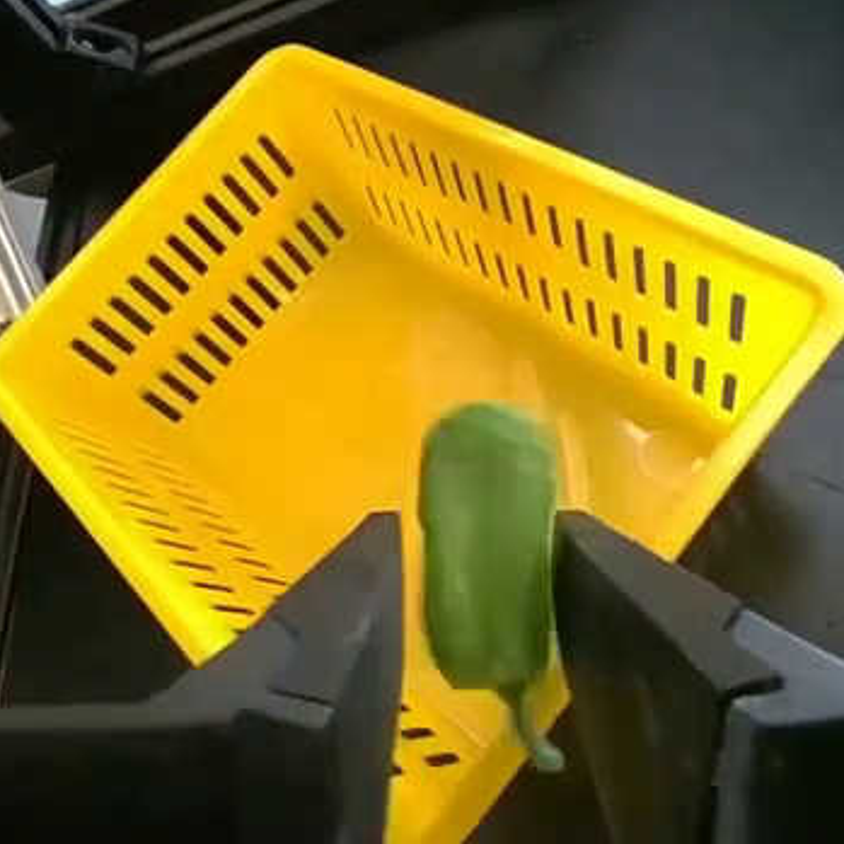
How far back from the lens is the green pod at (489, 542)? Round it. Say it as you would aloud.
Ten centimetres.
